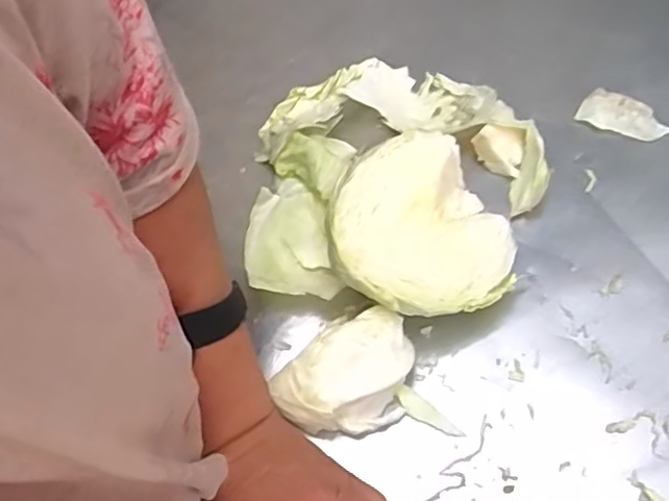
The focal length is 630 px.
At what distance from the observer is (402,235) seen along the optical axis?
1.339ft

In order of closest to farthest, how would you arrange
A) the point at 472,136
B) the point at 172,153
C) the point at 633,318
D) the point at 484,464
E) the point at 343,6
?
the point at 172,153 → the point at 484,464 → the point at 633,318 → the point at 472,136 → the point at 343,6

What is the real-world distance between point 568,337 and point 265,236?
0.757 ft

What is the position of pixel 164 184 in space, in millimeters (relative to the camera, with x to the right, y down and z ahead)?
(-87, -34, 324)

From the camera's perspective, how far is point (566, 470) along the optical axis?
0.394 meters

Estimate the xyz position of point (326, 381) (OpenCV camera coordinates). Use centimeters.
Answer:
(-0.5, 8.3, 39.7)

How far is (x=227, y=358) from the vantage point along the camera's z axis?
0.365m

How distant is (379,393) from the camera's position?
15.94 inches

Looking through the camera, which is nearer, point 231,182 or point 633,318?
point 633,318

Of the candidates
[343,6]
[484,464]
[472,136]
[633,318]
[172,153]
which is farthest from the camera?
[343,6]

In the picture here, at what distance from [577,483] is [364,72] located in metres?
0.362

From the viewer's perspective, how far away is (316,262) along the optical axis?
481 millimetres

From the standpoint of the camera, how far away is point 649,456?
15.40 inches

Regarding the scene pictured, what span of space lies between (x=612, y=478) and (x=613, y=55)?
0.365m

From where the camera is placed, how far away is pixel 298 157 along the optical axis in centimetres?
49.5

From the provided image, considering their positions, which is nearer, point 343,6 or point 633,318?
point 633,318

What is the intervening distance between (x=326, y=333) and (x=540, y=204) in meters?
0.202

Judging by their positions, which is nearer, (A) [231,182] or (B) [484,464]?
(B) [484,464]

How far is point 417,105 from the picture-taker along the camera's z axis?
0.563m

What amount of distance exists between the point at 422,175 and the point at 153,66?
19.3cm

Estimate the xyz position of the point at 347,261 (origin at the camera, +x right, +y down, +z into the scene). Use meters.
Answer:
(0.008, 0.007, 0.395)

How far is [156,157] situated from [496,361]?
0.265m

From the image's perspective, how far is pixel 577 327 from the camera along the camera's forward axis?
17.40 inches
